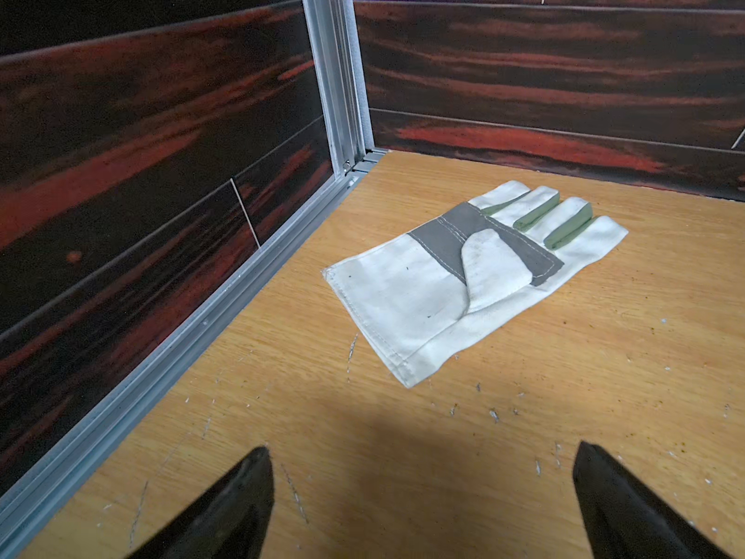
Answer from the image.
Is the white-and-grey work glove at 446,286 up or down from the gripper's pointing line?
Go down.
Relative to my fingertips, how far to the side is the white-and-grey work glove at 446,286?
2.4cm right, approximately.
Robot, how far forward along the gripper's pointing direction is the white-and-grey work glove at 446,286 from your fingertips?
16.3cm ahead.
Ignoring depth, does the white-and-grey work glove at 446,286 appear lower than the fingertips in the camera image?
No.
